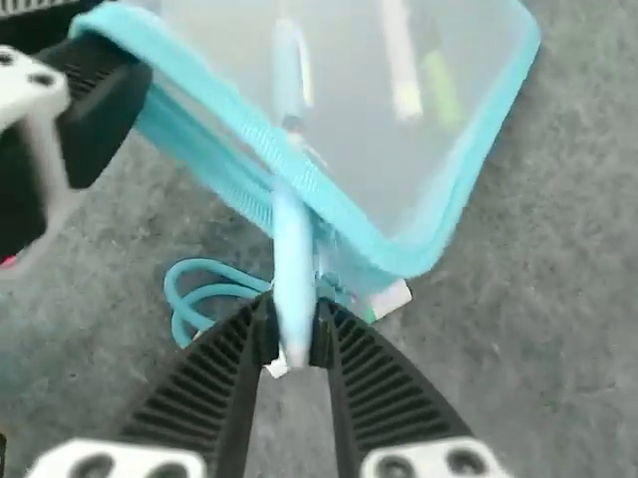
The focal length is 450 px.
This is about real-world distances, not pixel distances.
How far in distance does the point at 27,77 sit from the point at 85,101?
0.57 inches

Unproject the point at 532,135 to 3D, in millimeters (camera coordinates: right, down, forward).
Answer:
(117, -59, 258)

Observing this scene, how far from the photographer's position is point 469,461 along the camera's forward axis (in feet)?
0.249

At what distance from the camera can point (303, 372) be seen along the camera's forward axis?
237 mm

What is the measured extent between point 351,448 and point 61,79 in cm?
9.8

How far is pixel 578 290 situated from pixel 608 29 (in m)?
0.158

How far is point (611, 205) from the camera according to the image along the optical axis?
25.9cm

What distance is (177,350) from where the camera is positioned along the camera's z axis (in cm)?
23.4

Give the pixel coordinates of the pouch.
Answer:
[420, 149]

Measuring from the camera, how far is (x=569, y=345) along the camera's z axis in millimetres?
249

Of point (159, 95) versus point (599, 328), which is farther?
point (599, 328)

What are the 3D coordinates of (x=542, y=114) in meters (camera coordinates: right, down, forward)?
(0.124, -0.072, 0.260)

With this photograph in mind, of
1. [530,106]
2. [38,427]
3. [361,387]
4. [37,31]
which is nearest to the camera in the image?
[361,387]

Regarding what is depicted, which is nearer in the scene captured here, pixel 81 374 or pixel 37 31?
pixel 37 31

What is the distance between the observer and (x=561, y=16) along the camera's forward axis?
10.53 inches

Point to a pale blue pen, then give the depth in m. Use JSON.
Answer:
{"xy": [292, 240], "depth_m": 0.134}

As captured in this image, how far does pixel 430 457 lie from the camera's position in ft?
0.244

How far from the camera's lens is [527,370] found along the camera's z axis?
0.246 m

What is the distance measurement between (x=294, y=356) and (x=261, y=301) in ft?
0.059
